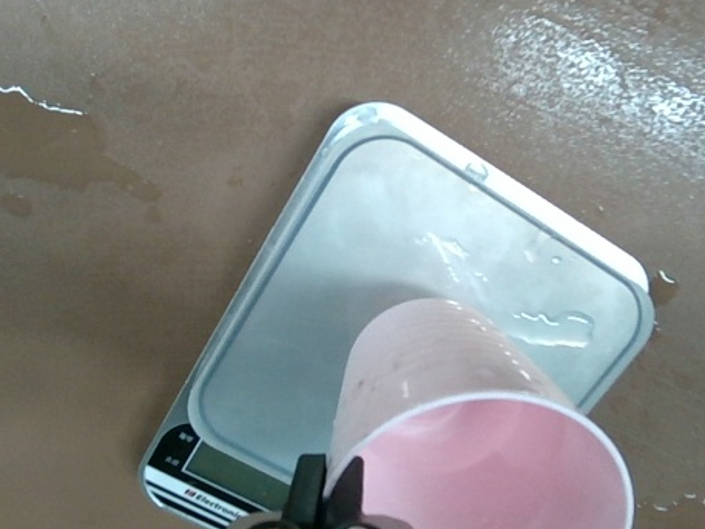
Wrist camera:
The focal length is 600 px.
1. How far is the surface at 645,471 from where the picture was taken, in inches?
I'd estimate 11.4 in.
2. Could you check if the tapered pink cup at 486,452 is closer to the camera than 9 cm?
no
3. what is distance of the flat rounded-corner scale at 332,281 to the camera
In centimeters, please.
Depth: 21.9 cm.
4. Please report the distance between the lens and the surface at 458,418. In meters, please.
Roughly 0.224 m.
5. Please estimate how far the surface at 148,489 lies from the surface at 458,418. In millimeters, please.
Looks like 144 mm.
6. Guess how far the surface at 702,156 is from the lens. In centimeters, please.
The depth is 24.5 cm.
